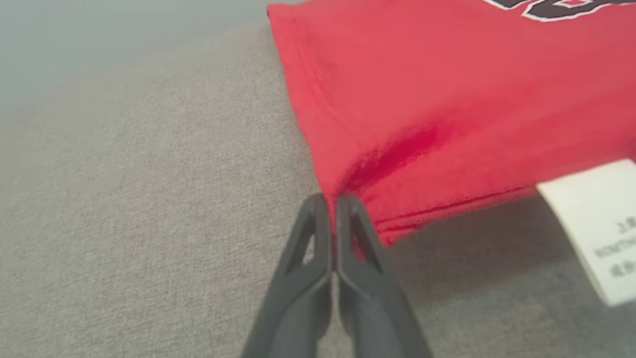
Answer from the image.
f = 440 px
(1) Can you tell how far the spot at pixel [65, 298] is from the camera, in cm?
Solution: around 19.4 cm
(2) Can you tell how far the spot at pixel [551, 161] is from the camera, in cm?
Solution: around 11.7 cm
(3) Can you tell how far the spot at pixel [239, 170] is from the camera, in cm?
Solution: around 21.8 cm
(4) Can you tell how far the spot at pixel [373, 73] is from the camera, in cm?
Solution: around 20.3 cm
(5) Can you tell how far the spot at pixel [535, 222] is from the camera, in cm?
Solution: around 15.3 cm
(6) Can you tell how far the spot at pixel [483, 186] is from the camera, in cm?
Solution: around 11.9 cm
